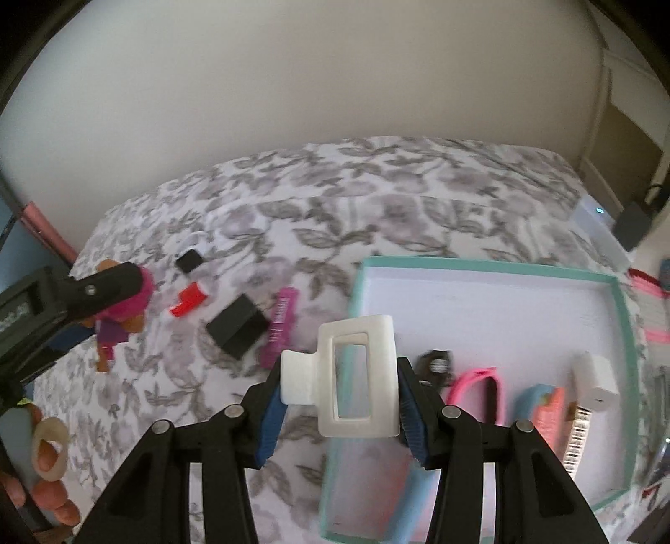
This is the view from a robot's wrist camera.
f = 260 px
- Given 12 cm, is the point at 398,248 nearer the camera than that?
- No.
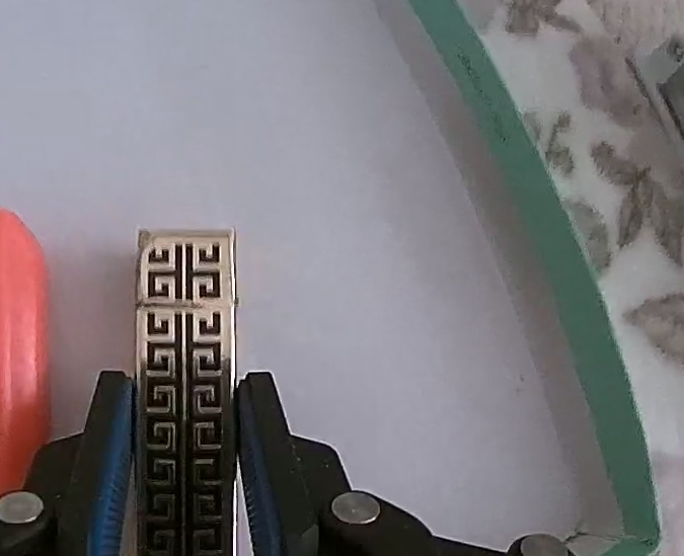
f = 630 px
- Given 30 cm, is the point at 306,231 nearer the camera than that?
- Yes.
